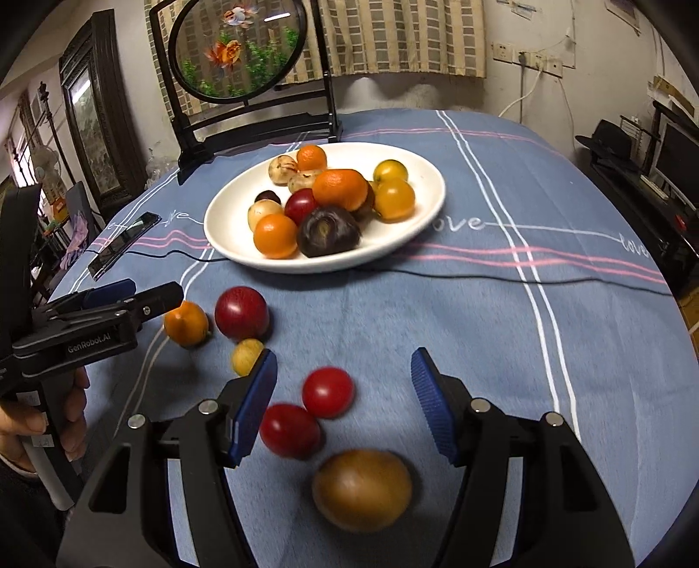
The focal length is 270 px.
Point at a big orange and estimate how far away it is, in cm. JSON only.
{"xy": [343, 188], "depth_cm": 19.8}
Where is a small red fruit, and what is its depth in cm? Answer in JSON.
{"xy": [302, 202], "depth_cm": 22.6}
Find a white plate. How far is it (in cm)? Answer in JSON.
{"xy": [226, 229], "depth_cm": 26.2}
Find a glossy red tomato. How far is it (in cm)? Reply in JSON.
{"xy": [328, 387], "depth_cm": 13.2}
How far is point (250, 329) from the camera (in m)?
0.17
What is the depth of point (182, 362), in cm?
17.6
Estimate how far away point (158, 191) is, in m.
0.45
